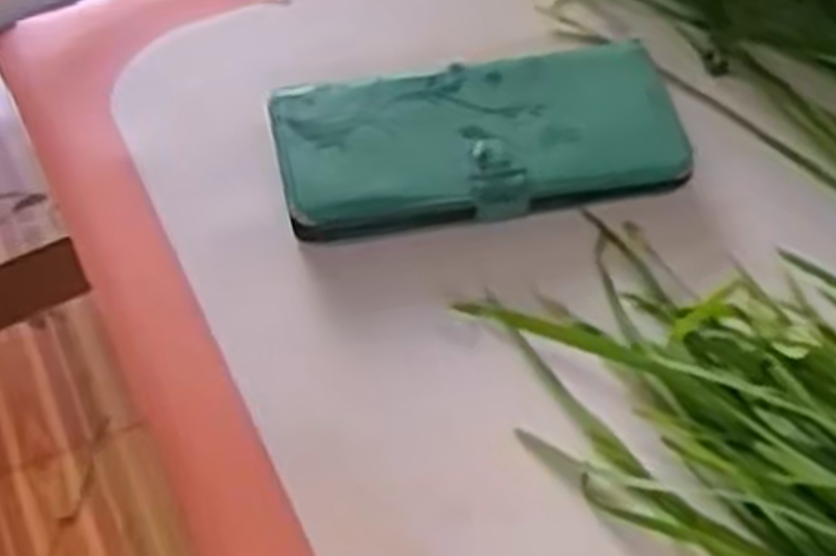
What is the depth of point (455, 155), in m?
0.516
